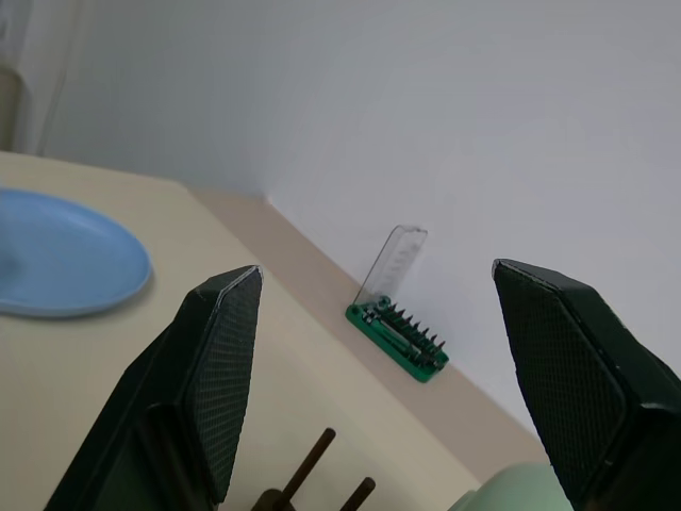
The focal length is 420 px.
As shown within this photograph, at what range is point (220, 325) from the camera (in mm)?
71

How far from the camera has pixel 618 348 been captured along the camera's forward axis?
0.207 ft

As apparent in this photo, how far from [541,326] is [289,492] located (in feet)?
0.84

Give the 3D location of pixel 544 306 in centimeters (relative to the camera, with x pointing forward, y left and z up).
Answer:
(7.8, -3.9, -0.9)

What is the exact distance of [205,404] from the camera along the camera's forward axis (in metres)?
0.06

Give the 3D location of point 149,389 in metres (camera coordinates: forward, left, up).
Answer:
(0.060, 0.027, -0.019)

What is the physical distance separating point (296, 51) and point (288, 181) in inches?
10.05

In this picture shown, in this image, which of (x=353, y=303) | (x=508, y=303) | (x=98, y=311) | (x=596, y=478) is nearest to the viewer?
(x=596, y=478)

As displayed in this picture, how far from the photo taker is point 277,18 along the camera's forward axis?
0.84 meters

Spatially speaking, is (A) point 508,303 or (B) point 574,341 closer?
(B) point 574,341

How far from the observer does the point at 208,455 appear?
0.07 metres

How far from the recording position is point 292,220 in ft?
2.75

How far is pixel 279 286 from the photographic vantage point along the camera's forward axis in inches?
23.33

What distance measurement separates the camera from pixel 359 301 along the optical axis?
0.64 metres

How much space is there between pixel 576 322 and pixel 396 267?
0.61 m

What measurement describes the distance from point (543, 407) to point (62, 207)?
0.51 m

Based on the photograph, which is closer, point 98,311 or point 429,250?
point 98,311

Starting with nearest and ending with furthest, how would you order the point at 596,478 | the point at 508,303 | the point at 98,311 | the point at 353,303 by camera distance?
1. the point at 596,478
2. the point at 508,303
3. the point at 98,311
4. the point at 353,303

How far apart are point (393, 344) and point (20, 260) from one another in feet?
1.45

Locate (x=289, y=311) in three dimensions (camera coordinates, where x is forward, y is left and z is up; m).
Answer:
(0.546, 0.059, -0.073)

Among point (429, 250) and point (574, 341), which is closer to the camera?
point (574, 341)

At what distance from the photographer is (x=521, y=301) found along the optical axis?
3.44 inches

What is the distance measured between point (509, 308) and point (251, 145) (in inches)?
33.95
